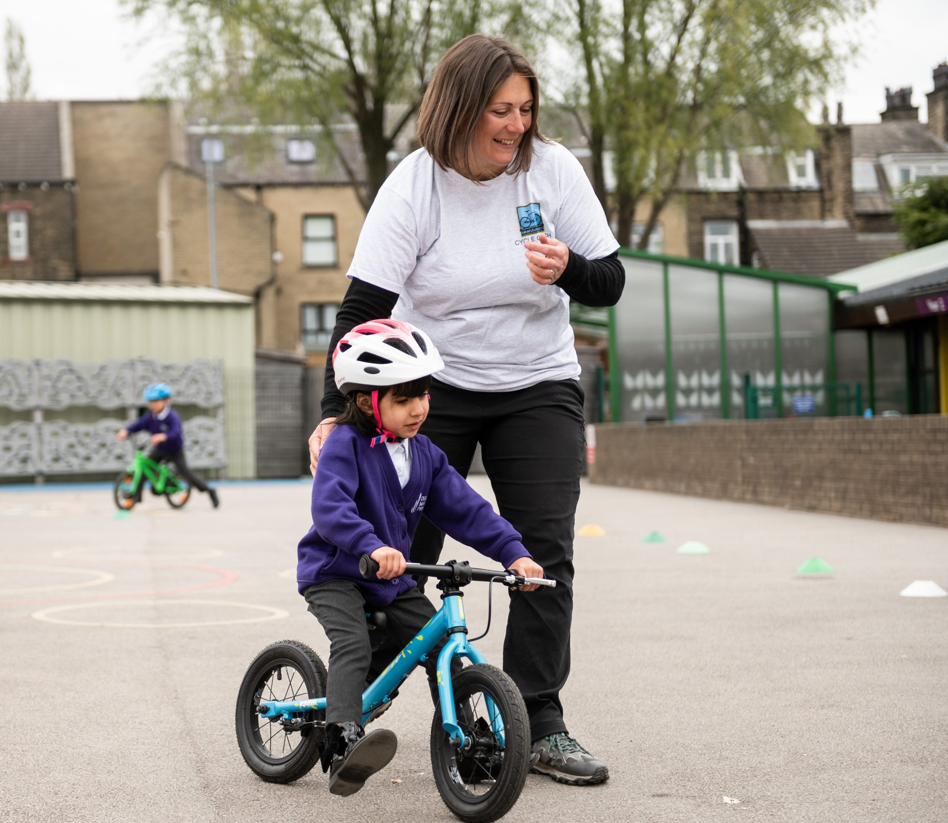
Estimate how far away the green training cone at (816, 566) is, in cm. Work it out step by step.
Opposite edges: (795, 570), (833, 570)
Physical size ≈ 25.1 cm
Size in the image = 833 − 795 = 38 px
Focal length ≈ 1290 px
Distance = focal length × physical size ÷ size in the image = 1290 × 25.1 ÷ 38 = 852.1 cm
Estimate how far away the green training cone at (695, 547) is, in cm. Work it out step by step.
Opposite edges: (677, 549), (709, 549)
Physical size ≈ 25.5 cm
Size in the image = 709 − 677 = 32 px
Distance = focal length × physical size ÷ size in the image = 1290 × 25.5 ÷ 32 = 1028.0 cm
